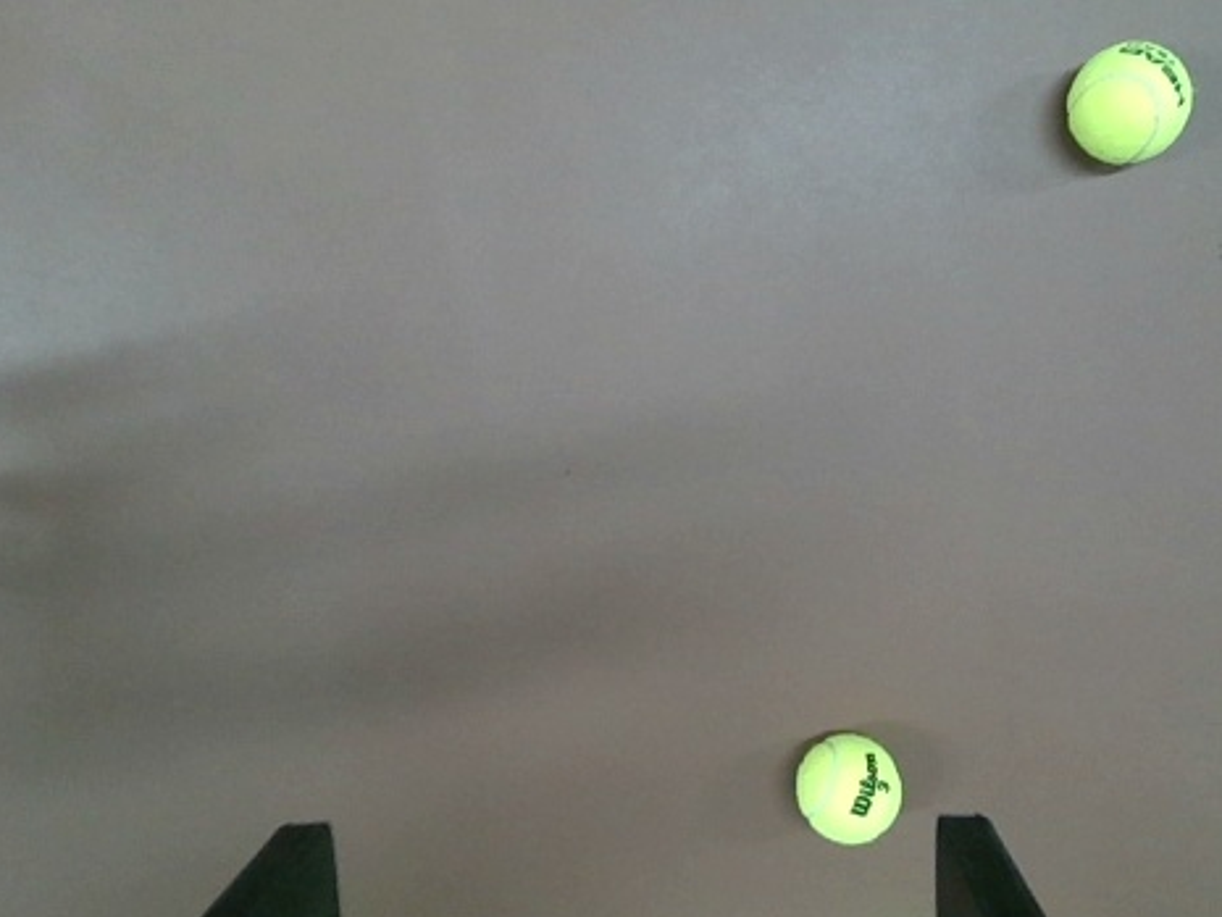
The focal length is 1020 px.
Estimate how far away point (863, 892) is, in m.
0.716
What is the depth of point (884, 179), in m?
0.620
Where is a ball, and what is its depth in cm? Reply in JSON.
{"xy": [1133, 93], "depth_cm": 55.6}
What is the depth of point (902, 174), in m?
0.619
